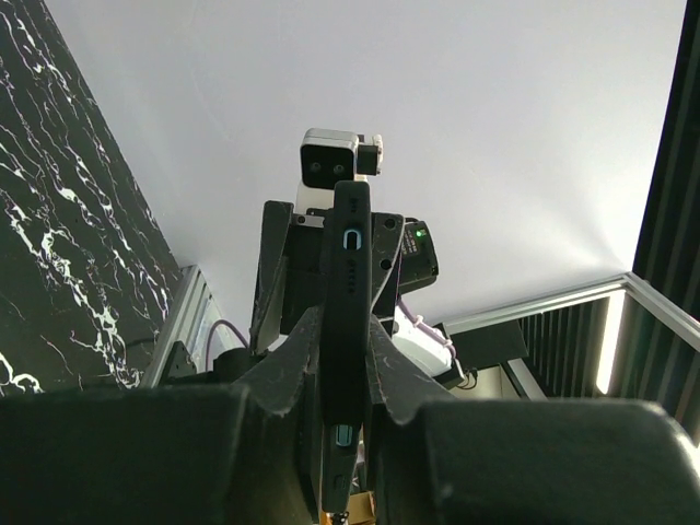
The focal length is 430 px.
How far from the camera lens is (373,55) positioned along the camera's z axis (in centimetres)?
67.9

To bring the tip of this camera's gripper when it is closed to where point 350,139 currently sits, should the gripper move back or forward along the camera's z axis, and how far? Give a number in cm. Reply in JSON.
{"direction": "forward", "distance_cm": 17.3}

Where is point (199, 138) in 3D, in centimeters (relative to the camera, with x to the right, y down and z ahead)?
(-25.6, -21.6, 71.5)

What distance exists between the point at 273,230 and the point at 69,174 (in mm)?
351

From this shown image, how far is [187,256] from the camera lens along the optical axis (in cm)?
82.5

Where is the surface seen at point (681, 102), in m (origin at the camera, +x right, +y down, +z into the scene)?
(1.601, -0.796, 2.045)

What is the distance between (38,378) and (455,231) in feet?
2.353

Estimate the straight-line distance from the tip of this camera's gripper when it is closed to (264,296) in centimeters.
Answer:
13.2

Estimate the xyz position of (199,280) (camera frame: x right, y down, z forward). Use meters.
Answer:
(-0.299, 0.028, 0.839)

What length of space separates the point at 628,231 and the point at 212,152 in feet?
2.843

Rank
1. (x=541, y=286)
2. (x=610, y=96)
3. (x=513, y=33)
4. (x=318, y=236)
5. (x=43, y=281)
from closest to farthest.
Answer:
(x=318, y=236), (x=43, y=281), (x=513, y=33), (x=610, y=96), (x=541, y=286)

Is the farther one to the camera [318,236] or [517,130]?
[517,130]

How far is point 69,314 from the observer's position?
444 millimetres

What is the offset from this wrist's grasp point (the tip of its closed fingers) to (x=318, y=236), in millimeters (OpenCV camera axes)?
(-23, -42, 180)

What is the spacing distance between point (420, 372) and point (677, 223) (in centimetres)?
278.5

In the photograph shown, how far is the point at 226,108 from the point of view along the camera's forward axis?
697 mm

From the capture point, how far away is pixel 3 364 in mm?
351

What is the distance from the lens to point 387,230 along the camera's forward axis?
12.14 inches

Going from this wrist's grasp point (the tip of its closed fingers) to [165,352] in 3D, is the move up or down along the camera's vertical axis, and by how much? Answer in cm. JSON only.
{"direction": "down", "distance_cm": 10.8}

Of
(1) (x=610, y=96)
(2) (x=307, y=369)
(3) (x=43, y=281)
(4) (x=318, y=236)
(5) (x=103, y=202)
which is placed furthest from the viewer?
(1) (x=610, y=96)

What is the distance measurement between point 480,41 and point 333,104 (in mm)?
259

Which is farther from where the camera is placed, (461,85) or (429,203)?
(429,203)

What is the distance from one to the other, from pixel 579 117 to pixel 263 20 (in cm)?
57.0

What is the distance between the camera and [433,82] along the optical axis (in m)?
0.710

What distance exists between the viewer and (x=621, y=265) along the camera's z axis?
3.167 feet

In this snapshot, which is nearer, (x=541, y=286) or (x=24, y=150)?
(x=24, y=150)

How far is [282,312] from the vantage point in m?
0.302
